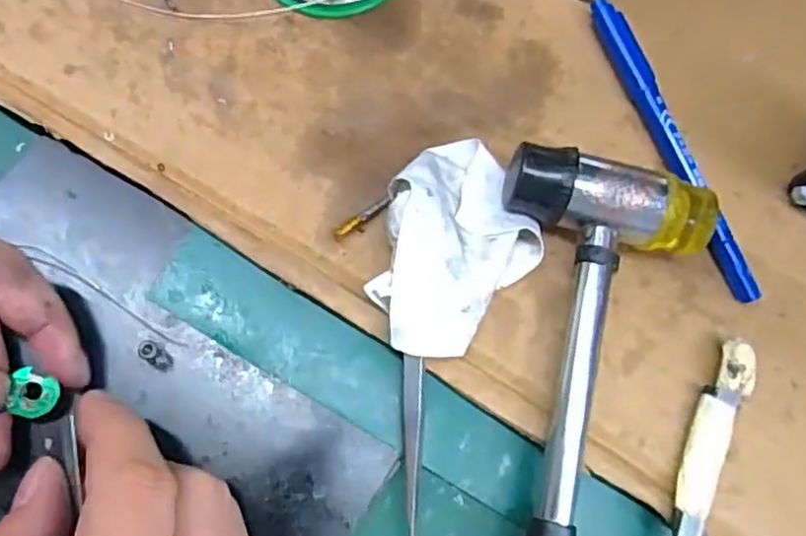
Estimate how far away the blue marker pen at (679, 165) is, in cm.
27.0
